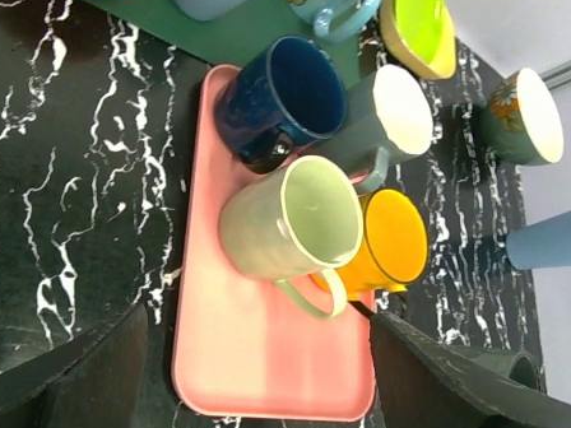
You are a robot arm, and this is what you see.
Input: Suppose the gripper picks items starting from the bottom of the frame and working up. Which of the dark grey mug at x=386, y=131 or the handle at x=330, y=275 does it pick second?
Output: the dark grey mug
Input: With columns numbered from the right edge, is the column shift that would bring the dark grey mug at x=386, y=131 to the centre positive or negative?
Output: positive
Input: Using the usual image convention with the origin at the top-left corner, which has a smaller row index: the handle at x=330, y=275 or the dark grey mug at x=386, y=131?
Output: the dark grey mug
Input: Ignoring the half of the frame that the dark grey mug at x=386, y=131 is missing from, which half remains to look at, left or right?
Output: right
